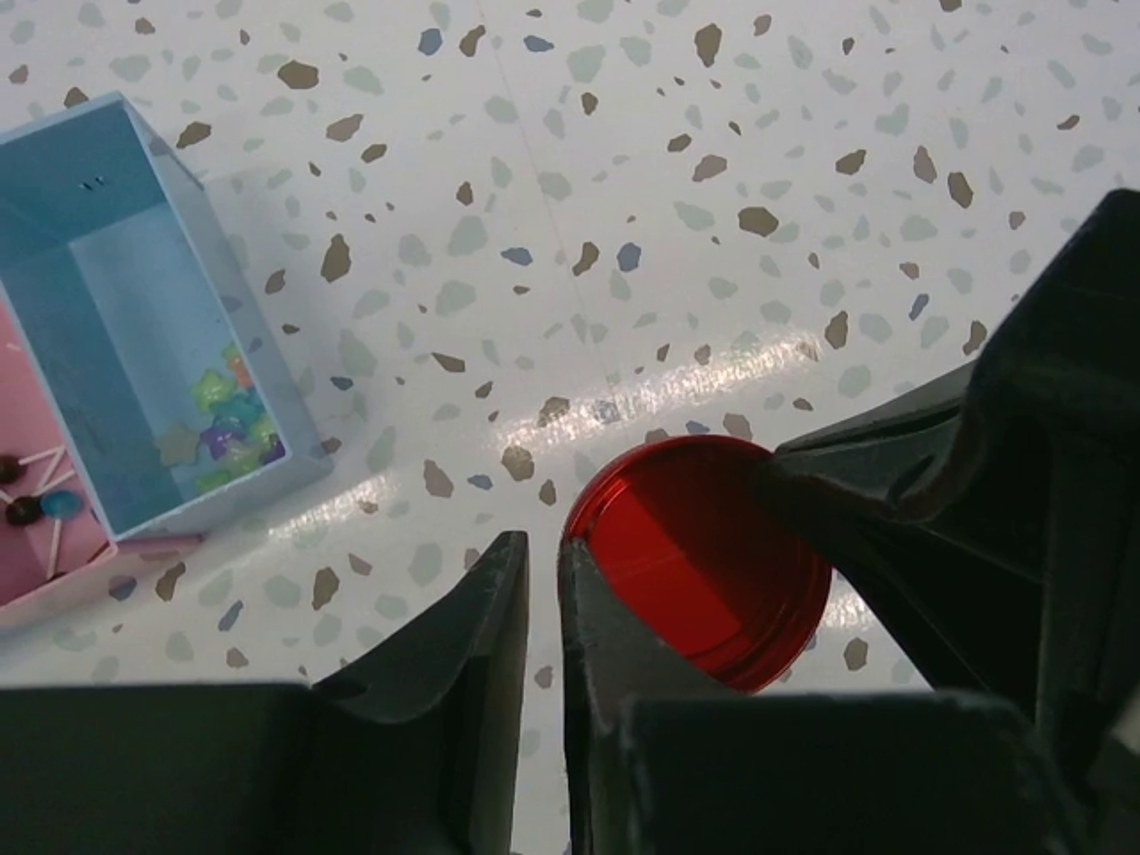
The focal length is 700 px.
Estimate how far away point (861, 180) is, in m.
0.367
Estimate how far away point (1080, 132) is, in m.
0.376
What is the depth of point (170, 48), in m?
0.359
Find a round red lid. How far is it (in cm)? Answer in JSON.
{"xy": [702, 565], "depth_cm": 16.7}
